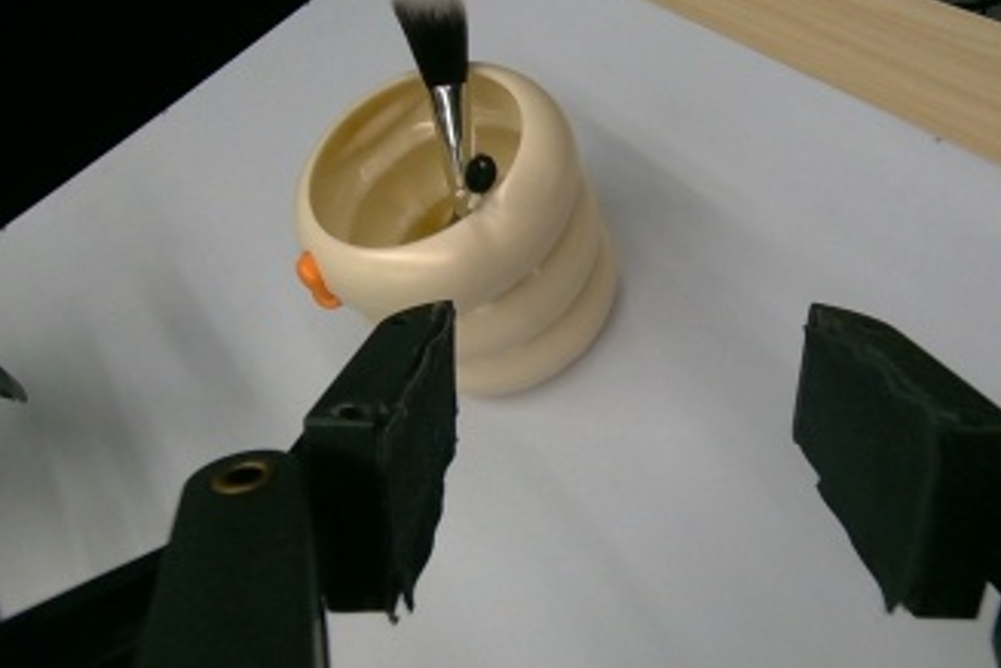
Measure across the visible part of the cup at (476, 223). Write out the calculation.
Real size ~ 12.4 cm
Edges: (329, 132), (610, 306)
Size in pixels = sqrt((610 - 329)**2 + (306 - 132)**2) = 331 px
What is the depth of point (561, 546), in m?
0.244
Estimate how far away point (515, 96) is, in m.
0.227
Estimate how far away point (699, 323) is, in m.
0.274
